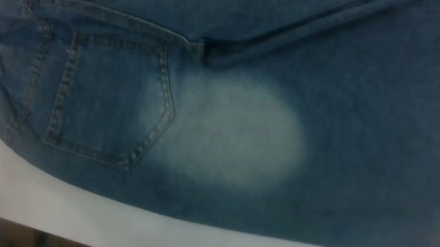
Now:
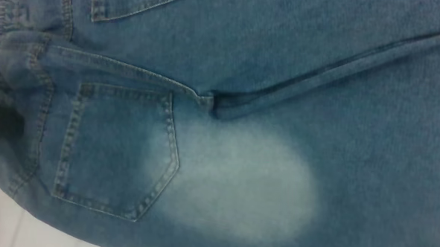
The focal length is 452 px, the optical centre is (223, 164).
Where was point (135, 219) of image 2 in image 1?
[127, 167]
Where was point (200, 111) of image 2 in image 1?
[193, 61]
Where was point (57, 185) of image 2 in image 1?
[50, 132]
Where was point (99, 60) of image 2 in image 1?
[91, 10]
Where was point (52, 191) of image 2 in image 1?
[44, 138]
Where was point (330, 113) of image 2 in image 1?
[318, 63]
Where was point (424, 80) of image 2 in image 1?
[407, 31]
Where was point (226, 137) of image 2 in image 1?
[218, 86]
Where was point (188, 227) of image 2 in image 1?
[180, 173]
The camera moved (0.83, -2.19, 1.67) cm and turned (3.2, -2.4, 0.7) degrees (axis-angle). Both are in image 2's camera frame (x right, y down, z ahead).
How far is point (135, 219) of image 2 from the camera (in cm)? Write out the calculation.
Same point in image 1: (127, 167)
Lens distortion: small
Without the rotation = (127, 167) rotated by (-3.2, 2.4, -0.7) degrees = (147, 193)
Shift in y = 193 - 219 = -26 px
Pixels from centre = 193 - 164 = 29 px
Depth = (focal length × move down - pixels from centre × move ahead) / shift = (452 × (-2.19) - 29 × 1.67) / (-26) = (-989.88 - 48.43) / (-26) = -1038.31 / (-26) = 39.9 cm
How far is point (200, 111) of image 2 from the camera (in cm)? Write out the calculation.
Same point in image 1: (193, 61)
Lens distortion: small
Without the rotation = (193, 61) rotated by (-3.2, 2.4, -0.7) degrees = (211, 88)
Shift in y = 88 - 111 = -23 px
Pixels from centre = 88 - 164 = -76 px
Depth = (focal length × move down - pixels from centre × move ahead) / shift = (452 × (-2.19) - (-76) × 1.67) / (-23) = (-989.88 - (-126.92)) / (-23) = -862.96 / (-23) = 37.5 cm
